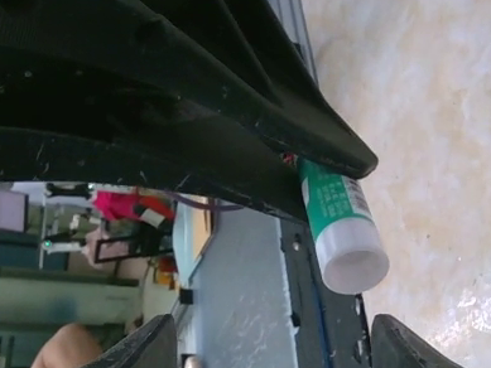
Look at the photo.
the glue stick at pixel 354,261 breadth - 1.8 centimetres.
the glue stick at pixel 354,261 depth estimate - 15.4 centimetres.
